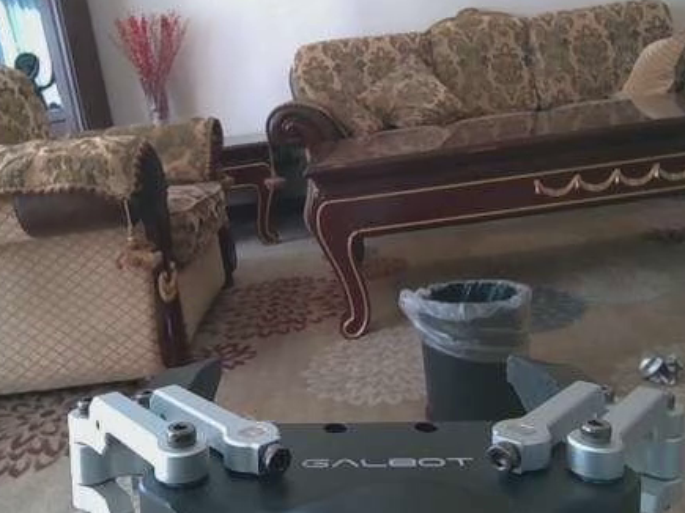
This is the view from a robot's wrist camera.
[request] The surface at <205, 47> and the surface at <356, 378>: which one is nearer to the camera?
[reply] The surface at <356, 378>.
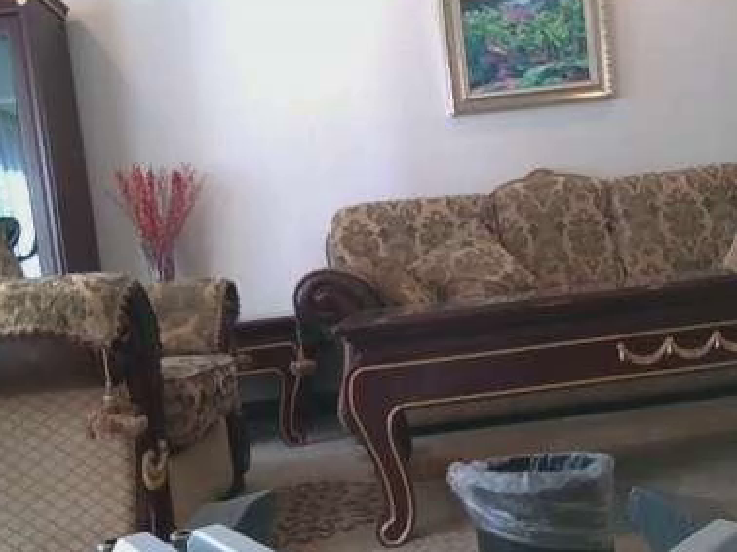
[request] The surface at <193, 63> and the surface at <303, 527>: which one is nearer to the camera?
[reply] The surface at <303, 527>.
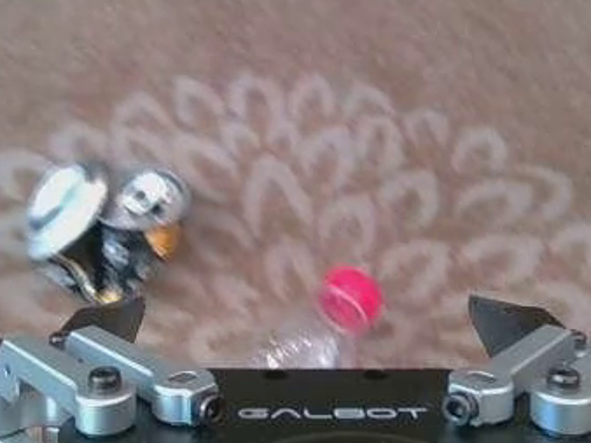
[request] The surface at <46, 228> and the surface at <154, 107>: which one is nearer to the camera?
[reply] The surface at <46, 228>.
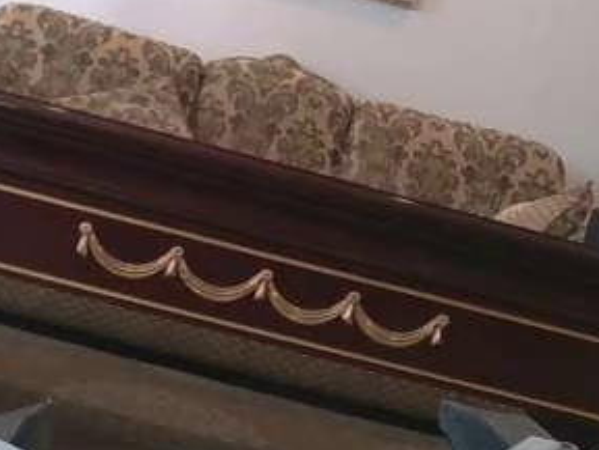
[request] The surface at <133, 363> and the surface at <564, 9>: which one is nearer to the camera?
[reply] The surface at <133, 363>.
